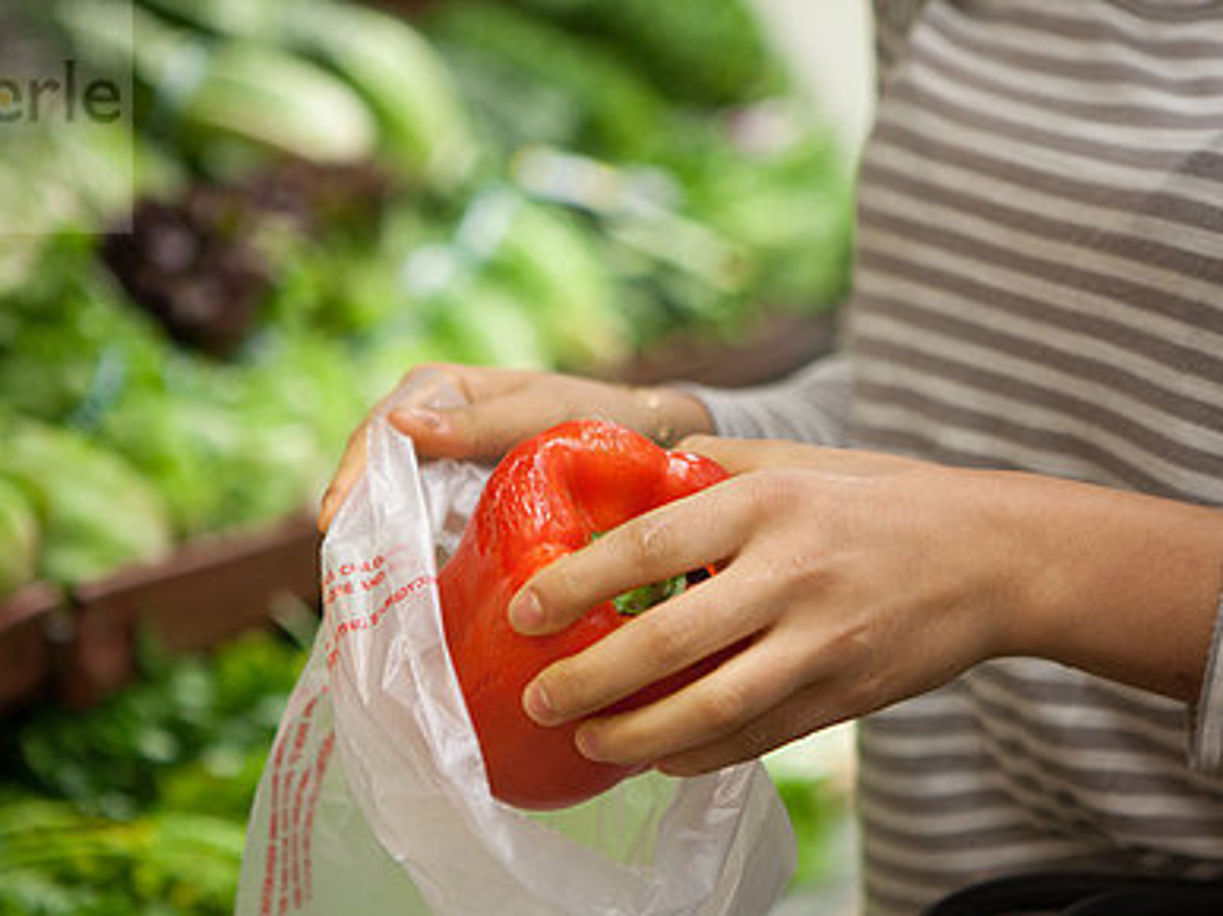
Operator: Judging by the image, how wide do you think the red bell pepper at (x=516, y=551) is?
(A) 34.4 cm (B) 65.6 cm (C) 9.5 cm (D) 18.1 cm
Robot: C
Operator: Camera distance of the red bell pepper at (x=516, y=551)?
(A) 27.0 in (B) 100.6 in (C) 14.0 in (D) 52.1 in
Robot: A
